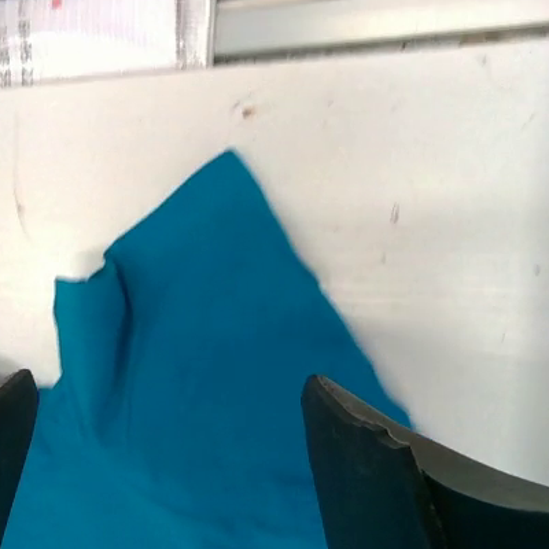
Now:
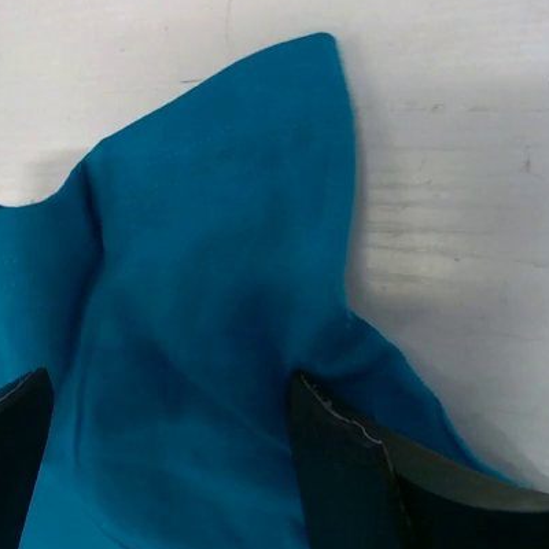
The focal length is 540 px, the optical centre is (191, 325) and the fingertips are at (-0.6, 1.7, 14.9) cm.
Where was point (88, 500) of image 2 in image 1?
[136, 475]
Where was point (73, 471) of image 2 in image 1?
[123, 457]
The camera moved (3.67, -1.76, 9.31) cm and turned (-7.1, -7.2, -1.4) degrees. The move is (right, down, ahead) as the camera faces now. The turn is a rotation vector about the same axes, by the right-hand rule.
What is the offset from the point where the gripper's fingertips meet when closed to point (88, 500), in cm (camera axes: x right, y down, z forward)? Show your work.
Match in image 1: (136, 475)
Lens distortion: small
Corrected for the turn = (136, 475) rotated by (7.1, 7.2, 1.4) degrees = (202, 404)
Parallax in x = 202 − 88 = 114 px
Pixels from centre = 202 − 191 = 11 px
Depth = (focal length × move right − pixels from centre × move ahead) ÷ parallax = (540 × 3.67 − 11 × 9.31) ÷ 114 = (1981.8 − 102.41) ÷ 114 = 1879.39 ÷ 114 = 16.5 cm
Right of the camera = (x − centre x) × depth ÷ focal length = (88 − 191) × 16.5 ÷ 540 = -3.1 cm
Down from the camera = (y − centre y) × depth ÷ focal length = (500 − 325) × 16.5 ÷ 540 = 5.3 cm
Offset = (right, down, depth) − fingertips = (-3.1, 5.3, 16.5) − (-0.6, 1.7, 14.9) = (-2.5, 3.6, 1.6) cm
Between the fingers? no
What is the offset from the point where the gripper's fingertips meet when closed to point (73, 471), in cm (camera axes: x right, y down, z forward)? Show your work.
Match in image 1: (123, 457)
Lens distortion: small
Corrected for the turn = (123, 457) rotated by (7.1, 7.2, 1.4) degrees = (190, 386)
Parallax in x = 190 − 73 = 117 px
Pixels from centre = 190 − 191 = -1 px
Depth = (focal length × move right − pixels from centre × move ahead) ÷ parallax = (540 × 3.67 − (-1) × 9.31) ÷ 117 = (1981.8 − (-9.31)) ÷ 117 = 1991.11 ÷ 117 = 17.0 cm
Right of the camera = (x − centre x) × depth ÷ focal length = (73 − 191) × 17.0 ÷ 540 = -3.7 cm
Down from the camera = (y − centre y) × depth ÷ focal length = (471 − 325) × 17.0 ÷ 540 = 4.6 cm
Offset = (right, down, depth) − fingertips = (-3.7, 4.6, 17.0) − (-0.6, 1.7, 14.9) = (-3.1, 2.9, 2.1) cm
Between the fingers? no
